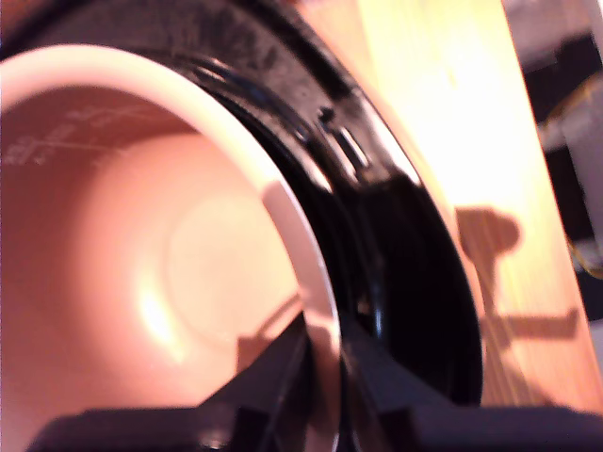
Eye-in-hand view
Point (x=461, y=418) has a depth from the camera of 5.5 cm.
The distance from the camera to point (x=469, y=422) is 5.4 cm.
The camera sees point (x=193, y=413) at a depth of 5.8 cm.
